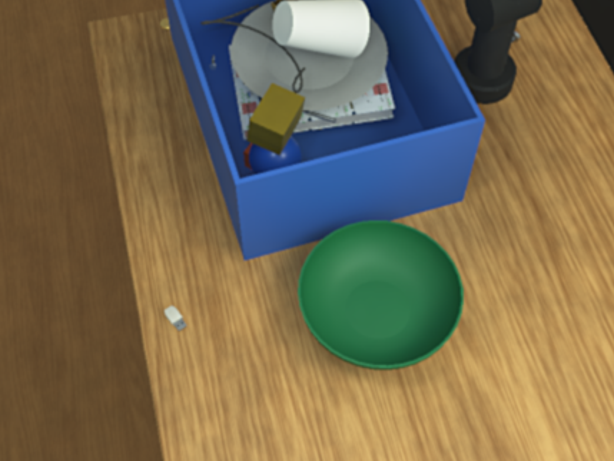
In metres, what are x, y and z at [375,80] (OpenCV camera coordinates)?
(0.090, -0.196, 1.160)

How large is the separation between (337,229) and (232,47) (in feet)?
0.973

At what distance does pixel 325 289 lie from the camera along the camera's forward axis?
3.572 ft

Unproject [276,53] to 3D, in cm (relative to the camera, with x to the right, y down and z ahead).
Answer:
(-4.1, -23.9, 119.8)

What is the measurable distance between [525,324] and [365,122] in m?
0.360

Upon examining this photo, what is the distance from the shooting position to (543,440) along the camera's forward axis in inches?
39.51

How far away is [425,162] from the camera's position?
3.491ft

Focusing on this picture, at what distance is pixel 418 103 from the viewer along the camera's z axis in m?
1.223

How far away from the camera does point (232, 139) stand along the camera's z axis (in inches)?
48.08

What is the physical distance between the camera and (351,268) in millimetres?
1108

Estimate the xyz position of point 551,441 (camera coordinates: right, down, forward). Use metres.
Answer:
(0.277, 0.239, 1.003)

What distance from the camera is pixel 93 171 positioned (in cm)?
229.4

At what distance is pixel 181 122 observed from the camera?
1240mm

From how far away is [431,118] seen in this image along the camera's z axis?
1187mm
